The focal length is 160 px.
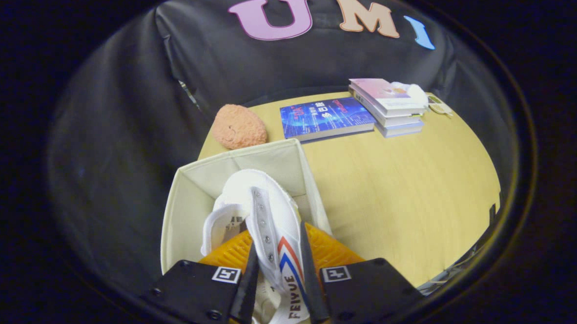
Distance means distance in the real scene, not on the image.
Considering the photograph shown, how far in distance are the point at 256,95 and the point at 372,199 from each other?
2.174 feet

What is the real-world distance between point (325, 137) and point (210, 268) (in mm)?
416

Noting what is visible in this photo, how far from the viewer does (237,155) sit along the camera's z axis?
211mm

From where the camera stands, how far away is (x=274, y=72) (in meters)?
0.590

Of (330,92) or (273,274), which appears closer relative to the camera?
(273,274)

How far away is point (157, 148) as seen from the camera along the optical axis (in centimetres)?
43.4

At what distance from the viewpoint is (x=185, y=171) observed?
0.714ft

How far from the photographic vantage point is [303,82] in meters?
0.642

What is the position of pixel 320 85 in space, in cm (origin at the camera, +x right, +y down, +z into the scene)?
(15.0, -41.1, 66.1)

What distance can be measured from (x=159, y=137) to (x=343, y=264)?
2.141ft

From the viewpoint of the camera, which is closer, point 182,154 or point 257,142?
point 257,142

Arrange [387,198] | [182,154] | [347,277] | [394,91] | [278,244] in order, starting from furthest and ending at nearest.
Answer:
[182,154], [394,91], [387,198], [278,244], [347,277]

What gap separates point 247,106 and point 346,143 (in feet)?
1.706

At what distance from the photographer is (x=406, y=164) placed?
12.64 inches

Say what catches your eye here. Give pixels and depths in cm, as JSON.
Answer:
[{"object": "open storage box", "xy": [184, 200], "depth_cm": 20.3}, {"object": "wooden table", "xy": [408, 190], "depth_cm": 27.7}, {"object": "blue book", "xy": [325, 117], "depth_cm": 43.2}]

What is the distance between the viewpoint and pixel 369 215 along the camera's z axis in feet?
0.865

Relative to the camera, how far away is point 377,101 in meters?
0.368

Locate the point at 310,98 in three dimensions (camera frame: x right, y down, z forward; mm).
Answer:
(87, -292, 589)
